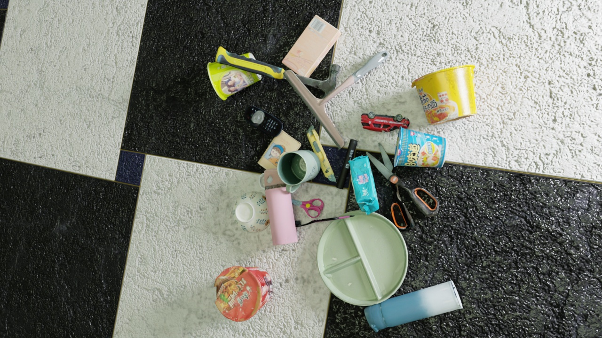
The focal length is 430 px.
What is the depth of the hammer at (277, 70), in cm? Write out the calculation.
Edge pixels: (216, 61), (336, 80)
True span across the view ~ 32.0 cm
Apparent span = sqrt((336 - 216)**2 + (80 - 61)**2) = 121 px
Depth = focal length * true span / apparent span = 430 * 32.0 / 121 = 113.7 cm
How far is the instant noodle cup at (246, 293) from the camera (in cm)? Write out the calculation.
Edge pixels: (214, 285), (271, 285)
True span across the view ~ 14.9 cm
Apparent span = 271 - 214 = 57 px
Depth = focal length * true span / apparent span = 430 * 14.9 / 57 = 112.4 cm
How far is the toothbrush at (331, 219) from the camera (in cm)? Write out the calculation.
Edge pixels: (295, 222), (354, 216)
True span across the view ~ 15.2 cm
Apparent span = sqrt((354 - 295)**2 + (222 - 216)**2) = 59 px
Depth = focal length * true span / apparent span = 430 * 15.2 / 59 = 110.8 cm
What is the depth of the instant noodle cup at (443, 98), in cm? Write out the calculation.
Edge pixels: (411, 86), (473, 71)
True span across the view ~ 14.6 cm
Apparent span = sqrt((473 - 411)**2 + (86 - 71)**2) = 64 px
Depth = focal length * true span / apparent span = 430 * 14.6 / 64 = 98.1 cm
